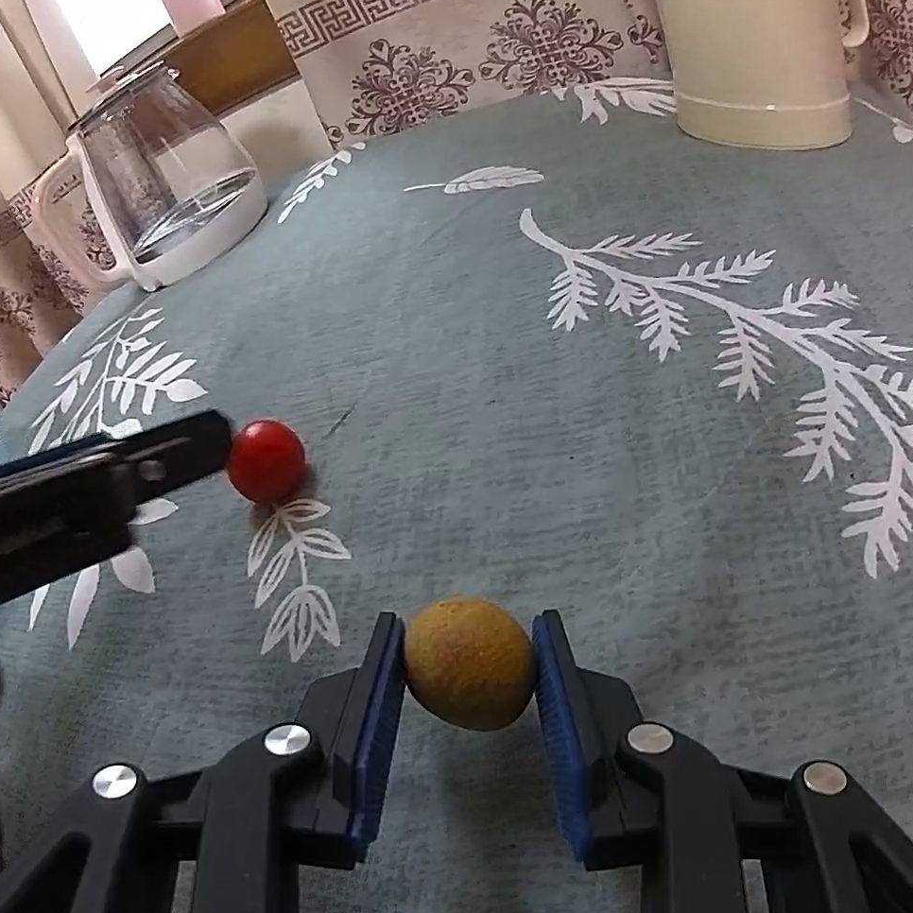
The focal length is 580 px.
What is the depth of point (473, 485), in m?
0.177
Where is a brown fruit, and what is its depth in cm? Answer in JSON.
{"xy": [470, 663], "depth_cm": 10.3}
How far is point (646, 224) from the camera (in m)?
0.244
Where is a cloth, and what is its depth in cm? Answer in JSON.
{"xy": [569, 444], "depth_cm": 17.5}
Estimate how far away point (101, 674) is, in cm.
17.5
